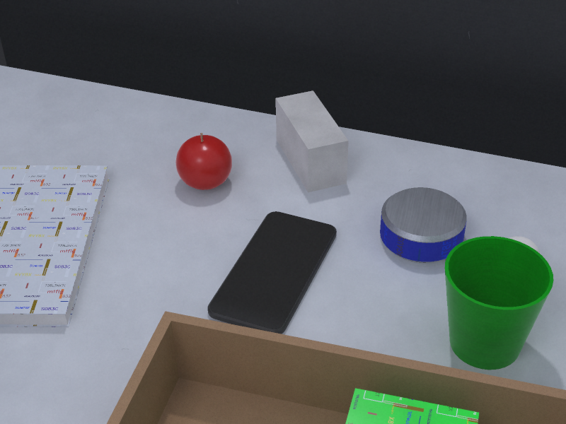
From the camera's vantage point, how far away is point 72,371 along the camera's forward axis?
0.794 meters

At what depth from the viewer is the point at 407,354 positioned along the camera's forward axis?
804 mm

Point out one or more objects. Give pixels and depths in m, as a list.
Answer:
- cup (497, 285): 0.811 m
- block (311, 140): 0.959 m

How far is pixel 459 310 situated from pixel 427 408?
0.369 ft

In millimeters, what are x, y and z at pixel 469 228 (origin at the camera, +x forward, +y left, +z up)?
(935, -193, -17)

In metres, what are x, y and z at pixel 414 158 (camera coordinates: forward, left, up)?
(1.030, -0.150, 0.061)

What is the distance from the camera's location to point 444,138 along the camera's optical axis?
1.211m

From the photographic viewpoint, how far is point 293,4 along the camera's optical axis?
1161 mm

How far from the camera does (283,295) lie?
85.1 centimetres

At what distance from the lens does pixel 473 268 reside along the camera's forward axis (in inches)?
31.58

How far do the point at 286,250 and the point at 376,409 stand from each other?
0.264 metres

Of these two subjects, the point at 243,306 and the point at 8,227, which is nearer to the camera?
the point at 243,306

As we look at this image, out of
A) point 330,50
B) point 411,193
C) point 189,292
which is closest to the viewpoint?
point 189,292

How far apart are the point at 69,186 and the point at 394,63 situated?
1.485 ft

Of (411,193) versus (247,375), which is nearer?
(247,375)

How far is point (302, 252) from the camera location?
2.944 feet

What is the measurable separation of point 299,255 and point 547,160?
44.9 centimetres

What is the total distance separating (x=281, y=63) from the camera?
48.15 inches
